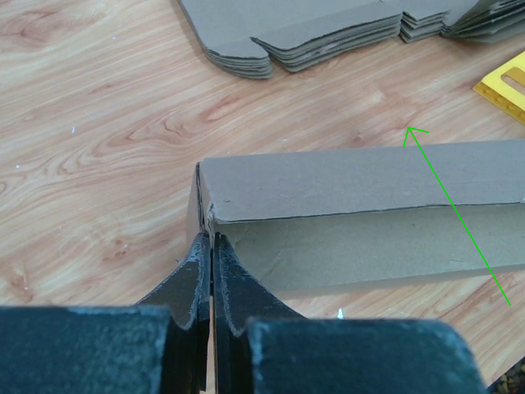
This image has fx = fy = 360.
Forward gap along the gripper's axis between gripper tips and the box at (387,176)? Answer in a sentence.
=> Along where the gripper points, the separation between its tips and the box at (387,176) is 28 mm.
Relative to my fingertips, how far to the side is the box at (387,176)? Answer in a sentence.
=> The lateral shift required before the jaws line up with the box at (387,176) is 78 mm right.
